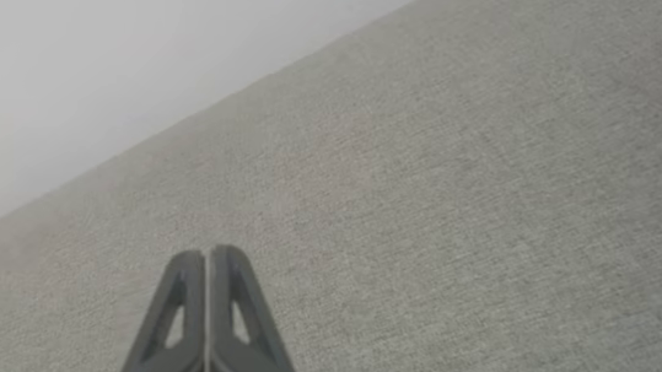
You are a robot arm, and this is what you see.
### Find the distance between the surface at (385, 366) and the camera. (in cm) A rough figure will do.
22 centimeters

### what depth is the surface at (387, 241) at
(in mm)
260 millimeters

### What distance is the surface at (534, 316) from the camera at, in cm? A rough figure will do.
21 centimeters

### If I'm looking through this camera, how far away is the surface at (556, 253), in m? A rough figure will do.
0.23 meters

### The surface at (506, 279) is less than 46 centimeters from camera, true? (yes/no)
yes

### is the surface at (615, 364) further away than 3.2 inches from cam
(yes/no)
yes

